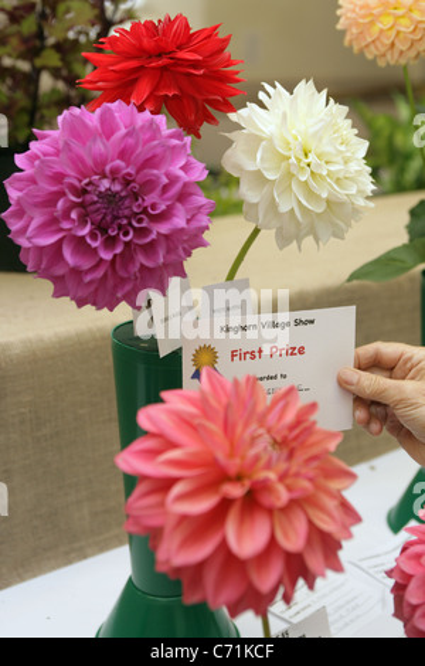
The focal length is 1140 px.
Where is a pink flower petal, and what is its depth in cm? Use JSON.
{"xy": [196, 537], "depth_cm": 77.4}
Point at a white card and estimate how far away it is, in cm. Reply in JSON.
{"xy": [281, 356], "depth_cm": 105.8}
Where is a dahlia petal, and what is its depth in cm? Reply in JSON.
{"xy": [224, 578], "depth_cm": 77.5}
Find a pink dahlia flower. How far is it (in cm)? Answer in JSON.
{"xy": [238, 493], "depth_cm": 76.9}
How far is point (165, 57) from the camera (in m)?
0.966
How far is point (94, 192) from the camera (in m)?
0.892
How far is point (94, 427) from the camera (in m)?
1.399
